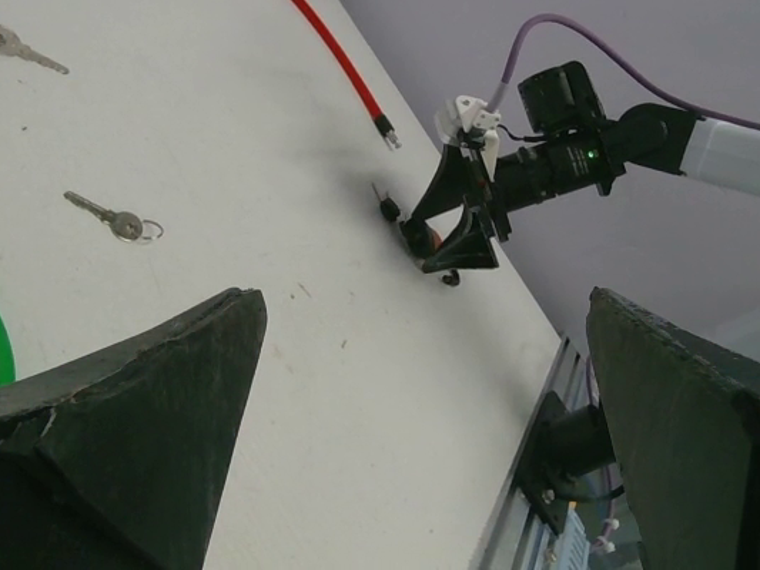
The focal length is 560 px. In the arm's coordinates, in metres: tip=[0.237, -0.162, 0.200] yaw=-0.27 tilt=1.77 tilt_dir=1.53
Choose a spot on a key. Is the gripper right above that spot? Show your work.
Key: at (0, 39)
Going straight down, the gripper lands at: (74, 539)
Error right in the image ≈ -0.177 m
Error up in the image ≈ 0.209 m
Image right, in the arm's axes = (cos(yaw), sin(yaw)) = (cos(-0.27), sin(-0.27)) = (0.964, -0.267)
Image up, in the arm's axes = (-sin(yaw), cos(yaw)) = (0.267, 0.964)
Move = error right × image right + error up × image up = -0.177 × (0.964, -0.267) + 0.209 × (0.267, 0.964) = (-0.115, 0.249) m
Target = tip + move = (0.237, -0.162) + (-0.115, 0.249) = (0.122, 0.087) m
Length of the move = √((-0.115)² + 0.249²) = 0.274 m
Lined up (within 0.02 m)? 0.274 ≥ 0.02, so no
